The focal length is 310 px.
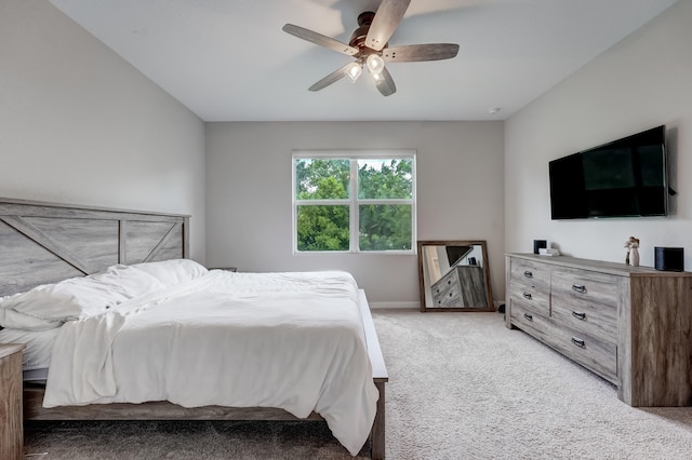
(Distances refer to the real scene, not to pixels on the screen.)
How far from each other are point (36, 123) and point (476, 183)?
4421mm

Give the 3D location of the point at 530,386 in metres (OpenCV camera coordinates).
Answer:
(1.31, 1.11, 2.17)

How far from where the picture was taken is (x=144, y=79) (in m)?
2.91

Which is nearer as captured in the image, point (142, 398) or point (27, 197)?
point (142, 398)

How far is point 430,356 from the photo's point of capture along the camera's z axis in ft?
8.66

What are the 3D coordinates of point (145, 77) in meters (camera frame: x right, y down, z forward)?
(-1.92, -1.46, 2.92)

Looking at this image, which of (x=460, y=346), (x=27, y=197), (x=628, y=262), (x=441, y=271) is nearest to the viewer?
(x=27, y=197)

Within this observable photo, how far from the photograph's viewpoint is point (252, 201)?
4219mm

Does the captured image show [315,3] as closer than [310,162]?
Yes

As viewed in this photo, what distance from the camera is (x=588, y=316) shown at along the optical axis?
2266mm

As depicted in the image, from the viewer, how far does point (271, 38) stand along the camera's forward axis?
2338 millimetres

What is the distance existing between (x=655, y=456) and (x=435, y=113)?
11.9 feet

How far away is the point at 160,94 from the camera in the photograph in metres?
3.18

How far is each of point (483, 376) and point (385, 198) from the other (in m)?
2.61

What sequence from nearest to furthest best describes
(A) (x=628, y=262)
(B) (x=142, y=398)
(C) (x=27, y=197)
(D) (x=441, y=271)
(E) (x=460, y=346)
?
(B) (x=142, y=398), (C) (x=27, y=197), (A) (x=628, y=262), (E) (x=460, y=346), (D) (x=441, y=271)

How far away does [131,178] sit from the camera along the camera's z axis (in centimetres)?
276

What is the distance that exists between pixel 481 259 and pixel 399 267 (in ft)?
3.70

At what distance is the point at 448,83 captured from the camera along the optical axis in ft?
10.2

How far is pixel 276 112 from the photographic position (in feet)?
12.7

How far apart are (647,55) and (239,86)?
3.43m

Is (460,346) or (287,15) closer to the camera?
(287,15)

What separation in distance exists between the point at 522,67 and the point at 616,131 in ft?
3.15

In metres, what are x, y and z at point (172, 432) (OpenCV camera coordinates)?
(-0.95, 1.11, 1.68)
